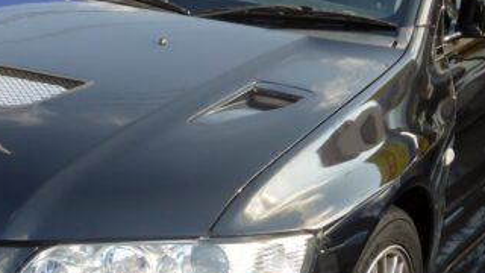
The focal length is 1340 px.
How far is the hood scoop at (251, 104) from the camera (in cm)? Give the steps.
Edges: (198, 114), (306, 96)
True span ≈ 21.3 cm
Apparent span = √((306 - 198)² + (114 - 96)²) = 109 px
Depth = focal length × true span / apparent span = 1340 × 21.3 / 109 = 261.9 cm
